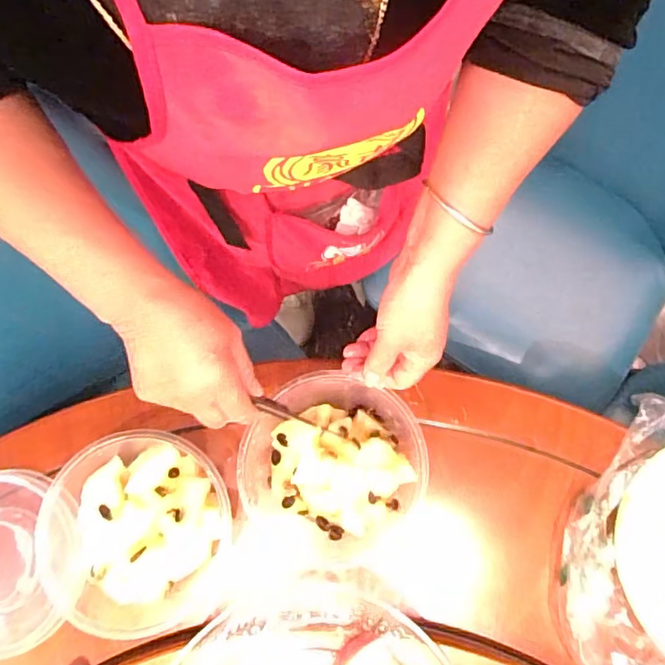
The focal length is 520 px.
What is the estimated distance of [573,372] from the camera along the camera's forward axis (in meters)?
0.83

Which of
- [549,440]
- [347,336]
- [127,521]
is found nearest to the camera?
[127,521]

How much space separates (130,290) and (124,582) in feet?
0.90

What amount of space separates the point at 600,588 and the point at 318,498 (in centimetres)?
27.4

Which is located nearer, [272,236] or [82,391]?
[272,236]

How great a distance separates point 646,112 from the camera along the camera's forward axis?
0.70m

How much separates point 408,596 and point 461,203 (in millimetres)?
375

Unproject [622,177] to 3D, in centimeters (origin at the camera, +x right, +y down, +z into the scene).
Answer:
(44.1, -23.6, 77.4)

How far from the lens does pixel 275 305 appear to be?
2.741 ft

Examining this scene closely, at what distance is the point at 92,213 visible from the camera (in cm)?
36.1

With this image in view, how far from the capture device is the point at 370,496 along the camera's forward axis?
1.582 feet

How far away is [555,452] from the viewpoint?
20.97 inches

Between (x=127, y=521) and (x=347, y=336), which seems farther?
(x=347, y=336)

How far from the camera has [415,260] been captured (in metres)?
0.41

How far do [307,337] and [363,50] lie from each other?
106.8 cm

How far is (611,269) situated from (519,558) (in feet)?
1.68

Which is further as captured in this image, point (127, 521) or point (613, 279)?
point (613, 279)

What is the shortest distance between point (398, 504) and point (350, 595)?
11.7 centimetres

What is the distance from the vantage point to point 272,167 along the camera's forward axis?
368 millimetres

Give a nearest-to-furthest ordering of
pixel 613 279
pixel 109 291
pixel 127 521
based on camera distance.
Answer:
pixel 109 291
pixel 127 521
pixel 613 279

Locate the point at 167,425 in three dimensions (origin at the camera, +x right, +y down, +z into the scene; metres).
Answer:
(-0.170, 0.095, 0.551)

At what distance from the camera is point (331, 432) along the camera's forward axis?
48.8cm

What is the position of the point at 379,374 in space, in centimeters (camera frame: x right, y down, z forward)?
(4.3, 3.7, 47.3)
